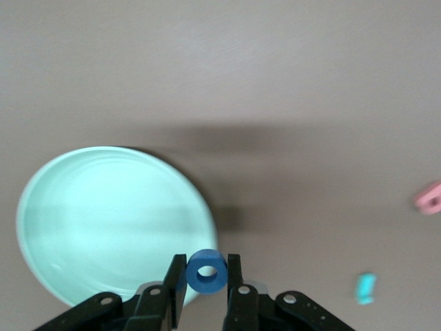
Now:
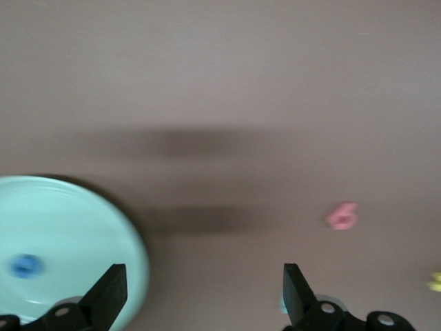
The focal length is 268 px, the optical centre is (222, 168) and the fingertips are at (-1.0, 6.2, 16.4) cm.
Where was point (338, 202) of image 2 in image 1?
[431, 183]
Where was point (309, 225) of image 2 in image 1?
[394, 210]
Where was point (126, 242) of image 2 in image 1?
[202, 227]
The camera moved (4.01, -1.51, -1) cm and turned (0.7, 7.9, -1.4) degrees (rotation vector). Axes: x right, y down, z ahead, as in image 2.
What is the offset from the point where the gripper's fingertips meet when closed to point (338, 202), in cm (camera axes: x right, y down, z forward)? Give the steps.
Match in image 1: (431, 183)
Lens distortion: small
Corrected for the turn = (431, 183) rotated by (-0.7, -7.9, 1.4) degrees = (377, 189)
Parallax in x = 377 − 338 = 39 px
Pixels from centre = 377 − 222 = 155 px
Depth = (focal length × move right − pixels from centre × move ahead) / parallax = (268 × 4.01 − 155 × (-1)) / 39 = (1074.68 − (-155)) / 39 = 1229.68 / 39 = 31.5 cm
Right of the camera ≈ 13.8 cm
Down from the camera ≈ 4.1 cm
From the fingertips = (right, down, depth) − fingertips = (13.8, 4.1, 31.5) − (-1.0, 6.2, 16.4) = (14.8, -2.1, 15.1) cm
Is that point where the fingertips would close? no
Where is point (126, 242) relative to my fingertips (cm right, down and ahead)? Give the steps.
Match in image 1: (202, 227)
Lens distortion: small
Corrected for the turn = (202, 227) rotated by (-0.7, -7.9, 1.4) degrees = (163, 231)
Parallax in x = 163 − 126 = 37 px
Pixels from centre = 163 − 222 = -59 px
Depth = (focal length × move right − pixels from centre × move ahead) / parallax = (268 × 4.01 − (-59) × (-1)) / 37 = (1074.68 − 59) / 37 = 1015.68 / 37 = 27.5 cm
Right of the camera = (x − centre x) × depth / focal length = (126 − 222) × 27.5 / 268 = -9.9 cm
Down from the camera = (y − centre y) × depth / focal length = (242 − 168) × 27.5 / 268 = 7.6 cm
From the fingertips = (right, down, depth) − fingertips = (-9.9, 7.6, 27.5) − (-1.0, 6.2, 16.4) = (-8.9, 1.4, 11.1) cm
Is that point where the fingertips would close? no
